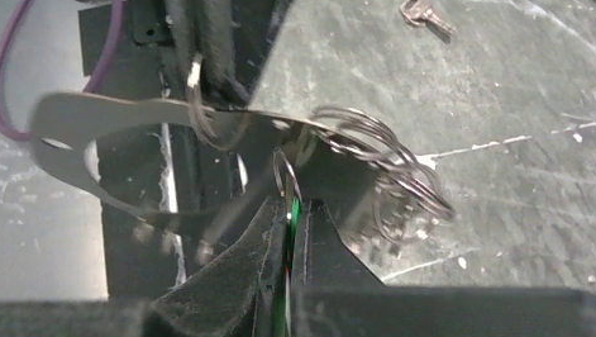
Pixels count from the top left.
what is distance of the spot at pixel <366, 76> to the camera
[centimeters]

around 45.2 cm

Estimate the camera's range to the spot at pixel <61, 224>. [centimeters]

around 41.6 cm

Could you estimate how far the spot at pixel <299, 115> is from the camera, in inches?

around 17.4 in

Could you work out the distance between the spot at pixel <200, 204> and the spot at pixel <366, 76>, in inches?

around 6.7 in

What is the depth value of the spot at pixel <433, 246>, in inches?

around 16.0 in

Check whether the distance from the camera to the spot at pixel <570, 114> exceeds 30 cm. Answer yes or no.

yes

